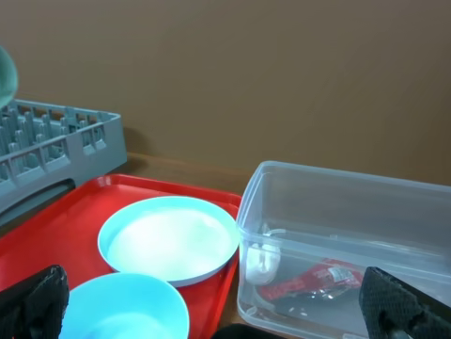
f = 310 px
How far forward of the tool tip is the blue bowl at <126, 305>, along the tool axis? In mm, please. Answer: roughly 140 mm
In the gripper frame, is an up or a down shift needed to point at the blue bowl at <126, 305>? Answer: down
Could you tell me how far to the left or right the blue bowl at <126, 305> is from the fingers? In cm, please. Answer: left 9 cm
